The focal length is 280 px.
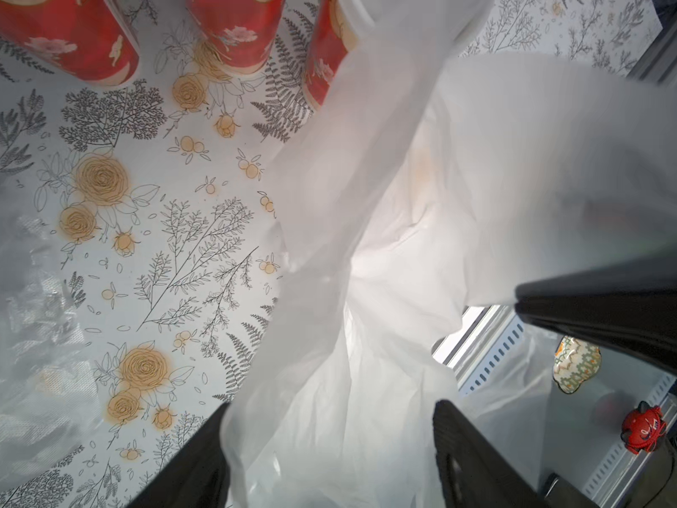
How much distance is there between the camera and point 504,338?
1.378ft

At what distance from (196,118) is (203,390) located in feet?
0.850

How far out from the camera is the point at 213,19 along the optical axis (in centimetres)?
17.3

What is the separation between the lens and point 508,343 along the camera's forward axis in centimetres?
42.4

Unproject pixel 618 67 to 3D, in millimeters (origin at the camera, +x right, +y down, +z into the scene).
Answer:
(390, -244, 406)

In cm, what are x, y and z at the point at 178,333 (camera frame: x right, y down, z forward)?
(-16.3, 7.6, 28.6)

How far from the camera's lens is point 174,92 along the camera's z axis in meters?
0.253

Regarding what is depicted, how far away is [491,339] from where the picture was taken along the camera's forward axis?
0.413 metres

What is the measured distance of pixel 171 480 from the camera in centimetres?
6.3

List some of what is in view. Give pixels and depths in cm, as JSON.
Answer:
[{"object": "milk tea cups", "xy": [66, 34], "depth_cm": 15.5}]

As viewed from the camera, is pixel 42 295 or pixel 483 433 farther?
pixel 483 433

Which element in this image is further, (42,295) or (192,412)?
(192,412)

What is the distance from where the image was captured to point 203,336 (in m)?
0.294

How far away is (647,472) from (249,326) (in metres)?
0.874

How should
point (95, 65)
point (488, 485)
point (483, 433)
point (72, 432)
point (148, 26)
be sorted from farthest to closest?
point (483, 433) → point (72, 432) → point (148, 26) → point (95, 65) → point (488, 485)

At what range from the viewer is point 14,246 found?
0.772 ft

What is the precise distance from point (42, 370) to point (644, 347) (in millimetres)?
408

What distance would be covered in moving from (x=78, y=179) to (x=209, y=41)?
16.0 cm
